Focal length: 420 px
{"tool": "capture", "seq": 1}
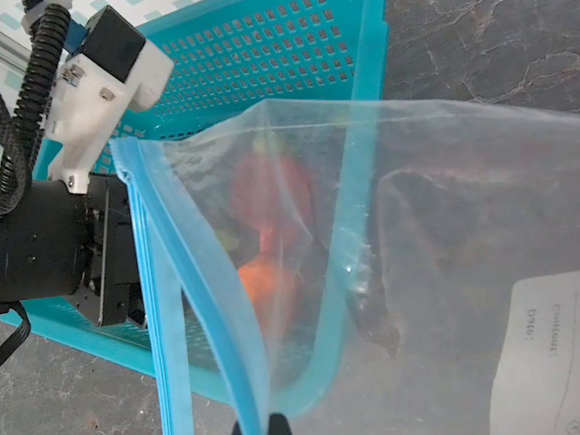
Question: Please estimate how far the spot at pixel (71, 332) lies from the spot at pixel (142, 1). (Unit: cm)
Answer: 44.3

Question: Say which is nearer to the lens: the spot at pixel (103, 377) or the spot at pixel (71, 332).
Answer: spot at pixel (71, 332)

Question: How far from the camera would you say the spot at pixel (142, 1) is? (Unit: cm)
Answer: 55.8

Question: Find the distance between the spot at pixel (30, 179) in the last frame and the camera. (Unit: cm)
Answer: 16.8

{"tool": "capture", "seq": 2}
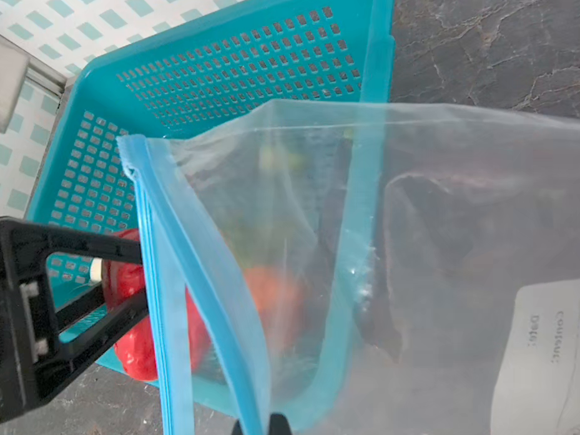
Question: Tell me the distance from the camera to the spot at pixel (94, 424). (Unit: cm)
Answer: 41.6

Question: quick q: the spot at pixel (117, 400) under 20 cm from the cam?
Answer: nope

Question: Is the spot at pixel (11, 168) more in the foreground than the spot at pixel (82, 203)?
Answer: nope

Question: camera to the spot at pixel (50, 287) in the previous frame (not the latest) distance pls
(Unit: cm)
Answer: 19.5

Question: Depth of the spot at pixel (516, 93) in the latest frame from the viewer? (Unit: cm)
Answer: 29.9

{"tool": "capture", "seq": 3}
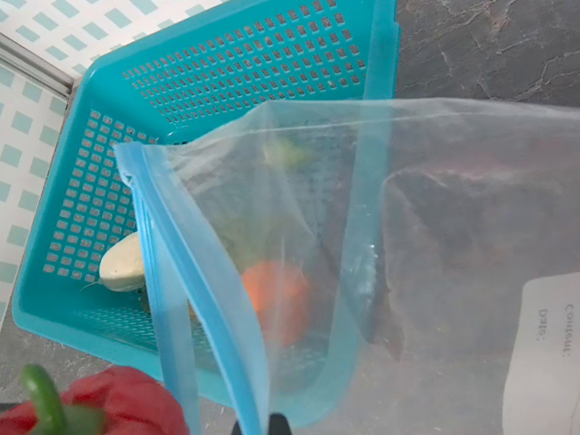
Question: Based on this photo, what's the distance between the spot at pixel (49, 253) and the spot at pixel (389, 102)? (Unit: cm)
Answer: 35.2

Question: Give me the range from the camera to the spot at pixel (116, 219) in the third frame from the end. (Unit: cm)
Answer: 19.0

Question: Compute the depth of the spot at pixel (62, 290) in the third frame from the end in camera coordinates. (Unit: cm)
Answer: 19.9

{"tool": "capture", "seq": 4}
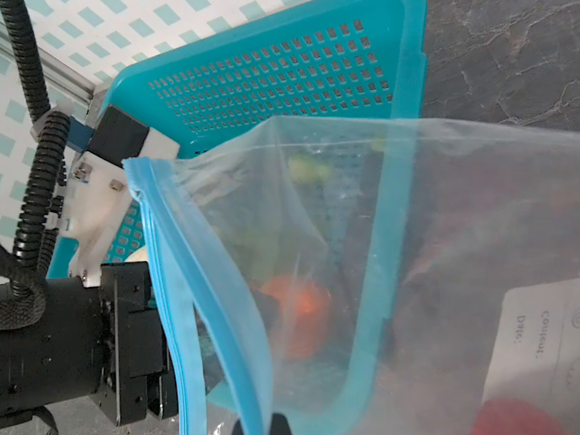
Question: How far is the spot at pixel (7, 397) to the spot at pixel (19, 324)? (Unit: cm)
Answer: 3.0

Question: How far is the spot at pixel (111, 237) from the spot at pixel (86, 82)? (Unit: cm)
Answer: 67.0

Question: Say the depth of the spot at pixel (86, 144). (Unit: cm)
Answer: 21.5

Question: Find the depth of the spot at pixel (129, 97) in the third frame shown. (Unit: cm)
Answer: 42.9

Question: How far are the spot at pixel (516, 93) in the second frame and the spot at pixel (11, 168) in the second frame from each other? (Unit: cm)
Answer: 75.4

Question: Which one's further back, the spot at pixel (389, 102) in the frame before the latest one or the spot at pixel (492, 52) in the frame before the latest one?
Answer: spot at pixel (492, 52) in the frame before the latest one

